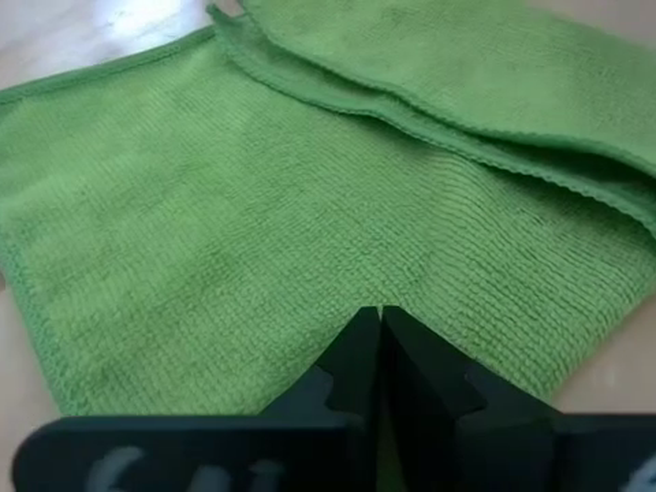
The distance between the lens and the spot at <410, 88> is 14.9cm.
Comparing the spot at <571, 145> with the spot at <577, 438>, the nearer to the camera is the spot at <577, 438>.
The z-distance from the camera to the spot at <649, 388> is 9.7cm.
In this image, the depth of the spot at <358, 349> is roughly 8.0cm.
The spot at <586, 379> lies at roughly 9.9cm from the camera.
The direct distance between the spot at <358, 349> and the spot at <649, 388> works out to 7.0cm.
